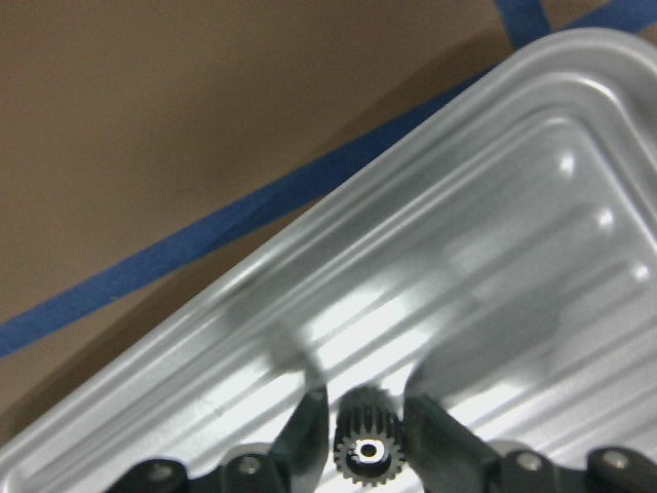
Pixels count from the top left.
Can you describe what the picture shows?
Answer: A small black gear with a shiny centre sits between black gripper fingers above a ribbed metallic tray, which rests on a brown surface marked with blue strips.
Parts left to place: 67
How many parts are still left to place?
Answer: 67 parts
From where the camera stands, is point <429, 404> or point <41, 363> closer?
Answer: point <429, 404>
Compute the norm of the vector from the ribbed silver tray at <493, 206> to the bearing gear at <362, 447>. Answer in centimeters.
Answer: 7.8 cm
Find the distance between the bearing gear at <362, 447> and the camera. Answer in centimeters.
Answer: 13.8 cm
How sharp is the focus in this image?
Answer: Rather soft and slightly blurry
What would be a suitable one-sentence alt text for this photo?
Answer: A black gripper holds a small toothed gear over a ribbed silver tray.
